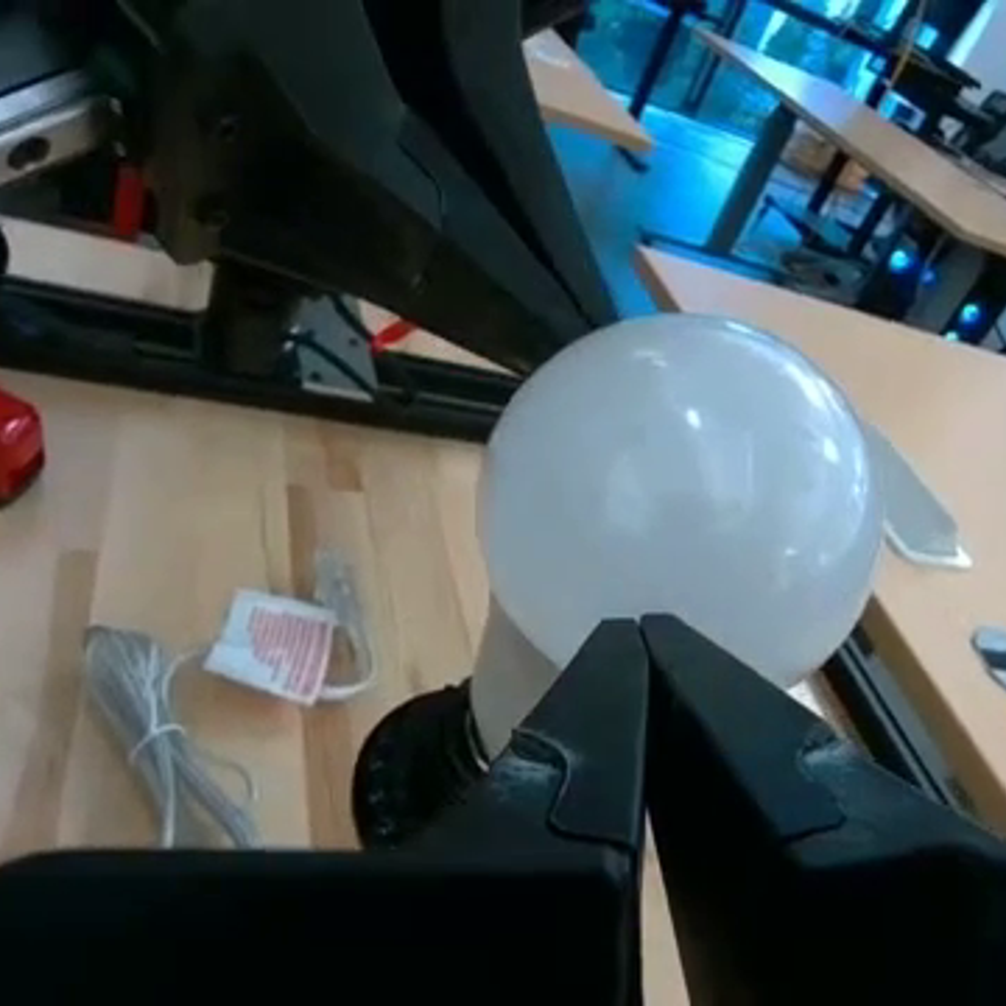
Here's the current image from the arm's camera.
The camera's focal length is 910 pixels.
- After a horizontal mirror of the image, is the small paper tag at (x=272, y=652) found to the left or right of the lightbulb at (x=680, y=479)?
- right
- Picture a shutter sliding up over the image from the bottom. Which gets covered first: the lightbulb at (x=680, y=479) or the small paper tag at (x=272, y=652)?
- the small paper tag
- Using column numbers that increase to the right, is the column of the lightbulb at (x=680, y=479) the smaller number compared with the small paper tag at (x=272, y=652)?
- no
